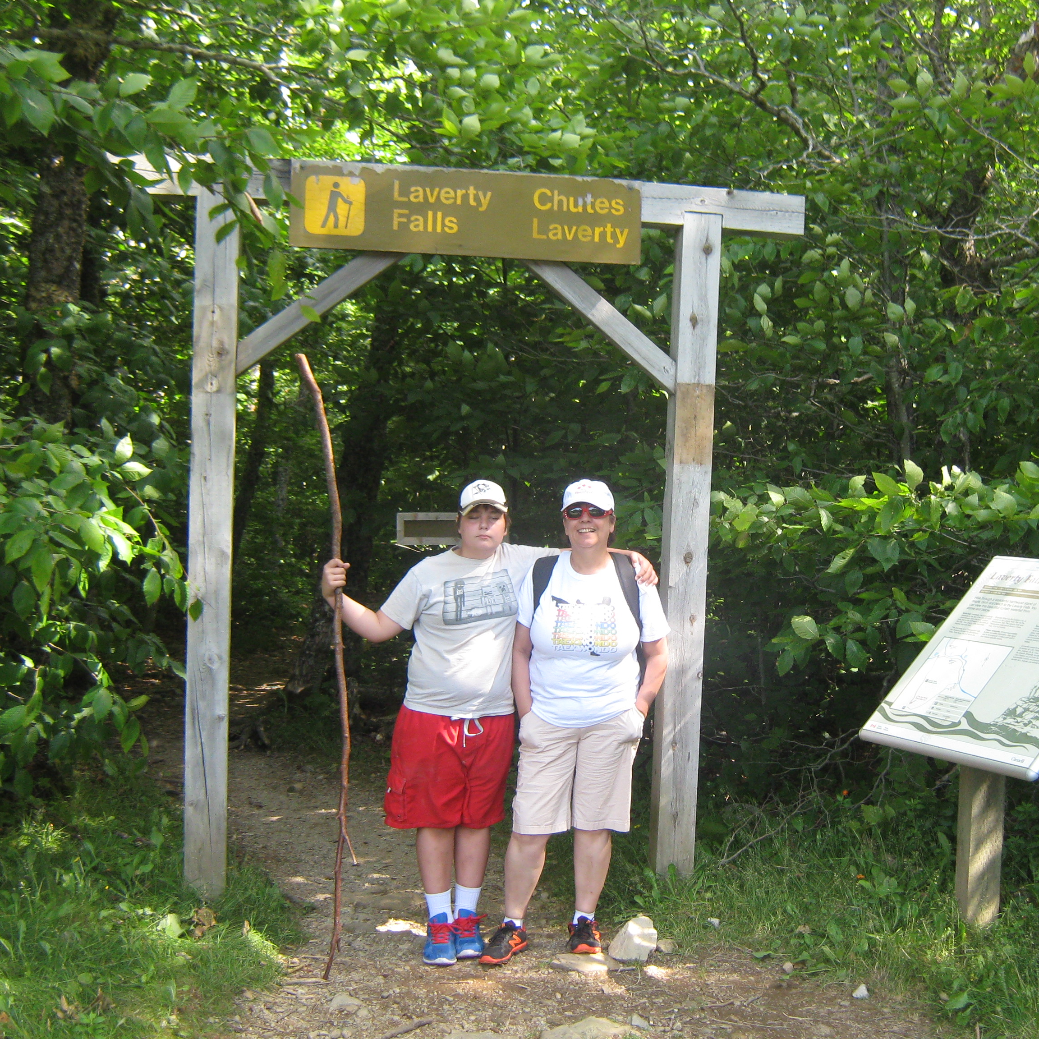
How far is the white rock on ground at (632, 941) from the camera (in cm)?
402.7
